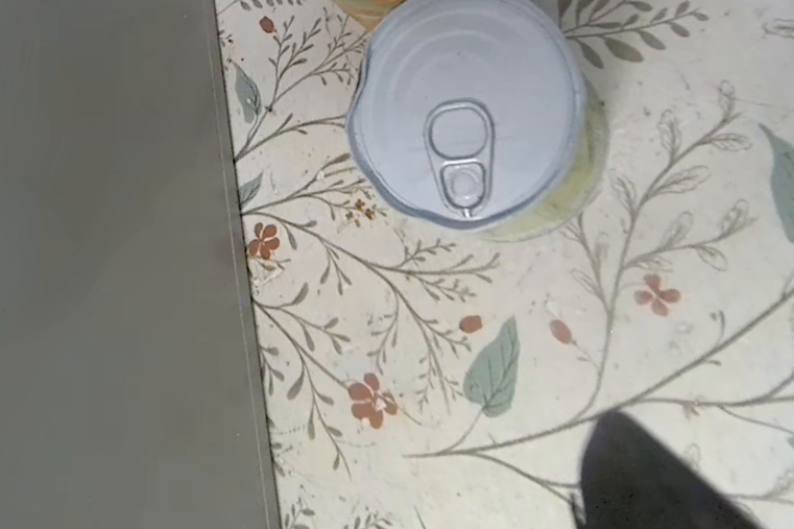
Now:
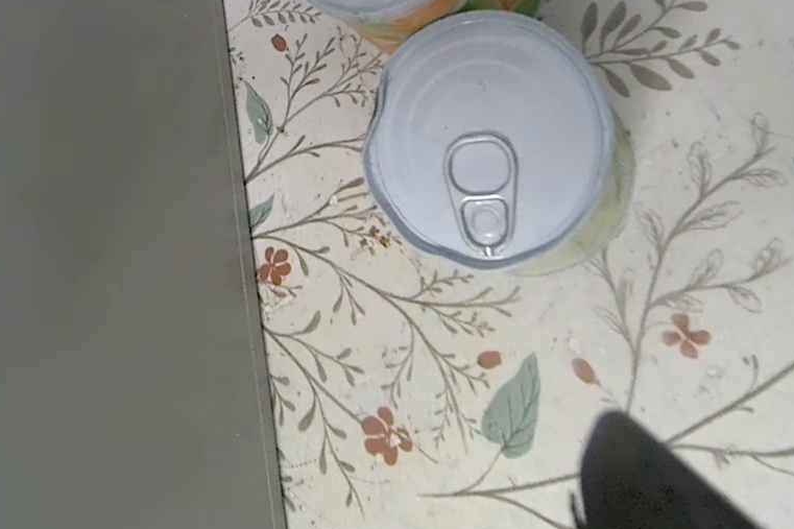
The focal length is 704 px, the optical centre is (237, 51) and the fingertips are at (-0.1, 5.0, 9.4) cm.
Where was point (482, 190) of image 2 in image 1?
[461, 154]
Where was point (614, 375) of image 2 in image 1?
[589, 334]
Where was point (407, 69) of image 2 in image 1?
[388, 42]
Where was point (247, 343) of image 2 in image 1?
[237, 316]
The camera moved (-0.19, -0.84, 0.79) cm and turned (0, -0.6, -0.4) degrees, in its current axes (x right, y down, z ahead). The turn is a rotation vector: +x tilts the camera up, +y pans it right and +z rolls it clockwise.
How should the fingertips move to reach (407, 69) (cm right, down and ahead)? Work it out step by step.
Match in image 1: (388, 42)
Lens distortion: small
With the camera's turn undone = (388, 42) rotated by (0, 0.6, 0.4) degrees = (396, 43)
Parallax in y = 43 - 69 = -26 px
Pixels from centre = 43 - 51 = -8 px
Depth = (focal length * move down - pixels from centre * move ahead) / parallax = (704 * (-0.84) - (-8) * 0.79) / (-26) = (-591.36 - (-6.32)) / (-26) = -585.04 / (-26) = 22.5 cm
Right of the camera = (x - centre x) * depth / focal length = (407 - 237) * 22.5 / 704 = 5.4 cm
Down from the camera = (y - centre y) * depth / focal length = (69 - 51) * 22.5 / 704 = 0.6 cm
Offset = (right, down, depth) - fingertips = (5.4, 0.6, 22.5) - (-0.1, 5.0, 9.4) = (5.5, -4.4, 13.1) cm
If I closed now, would that point be between the fingertips? no
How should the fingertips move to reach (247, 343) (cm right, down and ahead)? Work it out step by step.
Match in image 1: (237, 316)
Lens distortion: small
With the camera's turn undone = (237, 316) rotated by (0, 0.6, 0.4) degrees = (243, 316)
Parallax in y = 316 - 343 = -27 px
Pixels from centre = 316 - 51 = 265 px
Depth = (focal length * move down - pixels from centre * move ahead) / parallax = (704 * (-0.84) - 265 * 0.79) / (-27) = (-591.36 - 209.35) / (-27) = -800.71 / (-27) = 29.7 cm
Right of the camera: about 0.4 cm
Down from the camera: about 11.5 cm
Offset = (right, down, depth) - fingertips = (0.4, 11.5, 29.7) - (-0.1, 5.0, 9.4) = (0.5, 6.5, 20.3) cm
If I closed now, would that point be between the fingertips? no
